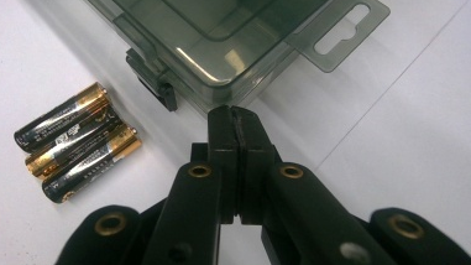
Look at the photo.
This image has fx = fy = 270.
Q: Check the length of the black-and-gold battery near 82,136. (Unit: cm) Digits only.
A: 5
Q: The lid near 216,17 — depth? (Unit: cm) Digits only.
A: 16
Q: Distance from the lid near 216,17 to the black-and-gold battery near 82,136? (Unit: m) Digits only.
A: 0.10
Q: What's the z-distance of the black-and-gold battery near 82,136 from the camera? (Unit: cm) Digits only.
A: 13
